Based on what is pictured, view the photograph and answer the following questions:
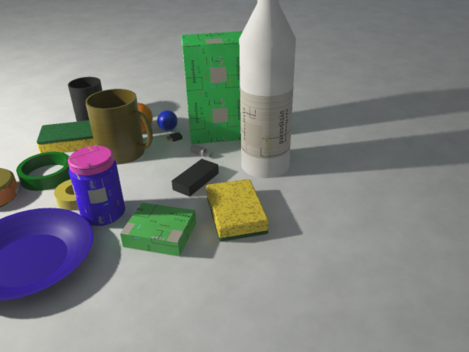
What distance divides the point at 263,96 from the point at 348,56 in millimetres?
702

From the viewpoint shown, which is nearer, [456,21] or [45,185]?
[45,185]

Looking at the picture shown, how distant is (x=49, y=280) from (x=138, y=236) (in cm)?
12.7

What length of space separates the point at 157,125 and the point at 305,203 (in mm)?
403

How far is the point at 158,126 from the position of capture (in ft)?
3.177

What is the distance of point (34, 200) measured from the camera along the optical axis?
753 mm

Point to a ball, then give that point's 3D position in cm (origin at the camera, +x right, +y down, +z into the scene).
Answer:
[167,120], at (-13.8, -11.4, 92.2)

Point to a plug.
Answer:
(201, 151)

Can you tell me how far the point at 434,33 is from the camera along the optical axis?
1481 millimetres

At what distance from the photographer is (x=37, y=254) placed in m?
0.638

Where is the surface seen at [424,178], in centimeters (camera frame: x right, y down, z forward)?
(33.0, 0.4, 78.0)

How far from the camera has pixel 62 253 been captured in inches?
25.13

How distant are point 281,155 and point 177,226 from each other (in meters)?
0.235

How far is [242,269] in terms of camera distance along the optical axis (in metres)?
0.610

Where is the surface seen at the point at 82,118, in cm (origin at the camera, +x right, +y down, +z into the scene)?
(-32.1, -12.2, 94.9)

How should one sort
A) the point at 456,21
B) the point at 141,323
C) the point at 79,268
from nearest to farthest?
1. the point at 141,323
2. the point at 79,268
3. the point at 456,21

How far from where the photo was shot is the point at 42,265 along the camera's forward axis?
62.0cm

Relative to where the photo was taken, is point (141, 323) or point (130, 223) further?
point (130, 223)

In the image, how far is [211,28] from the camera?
1.585 meters
